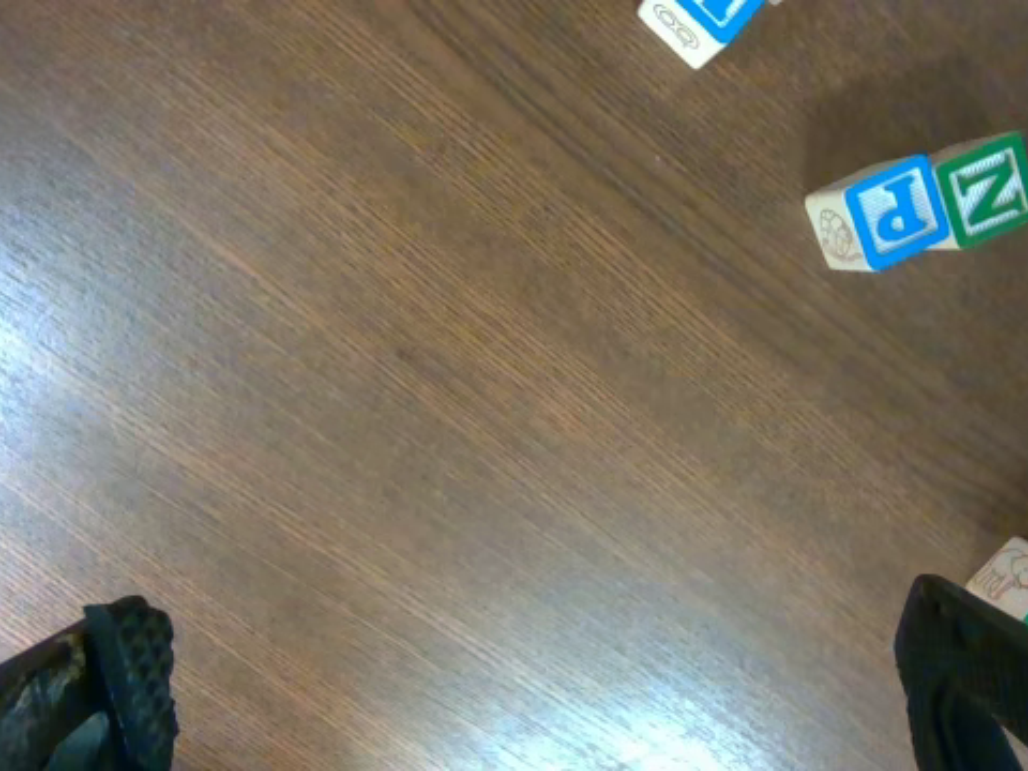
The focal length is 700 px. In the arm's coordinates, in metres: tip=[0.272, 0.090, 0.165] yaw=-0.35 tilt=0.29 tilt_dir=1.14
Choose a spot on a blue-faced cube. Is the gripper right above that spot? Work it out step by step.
Blue-faced cube: at (877, 213)
Spot straight below the gripper: (498, 399)
Gap right in the image ~ 0.125 m
Gap up in the image ~ 0.070 m
Image right, in the arm's axes = (cos(yaw), sin(yaw)) = (cos(-0.35), sin(-0.35)) = (0.939, -0.343)
Image up, in the arm's axes = (-sin(yaw), cos(yaw)) = (0.343, 0.939)
Move = gap right * image right + gap up * image up = 0.125 * (0.939, -0.343) + 0.070 * (0.343, 0.939) = (0.141, 0.023) m
Goal = tip + move = (0.272, 0.090) + (0.141, 0.023) = (0.413, 0.113) m
Distance to move = sqrt(0.141**2 + 0.023**2) = 0.143 m
Lined up (within 0.02 m)? 0.143 >= 0.02, so no
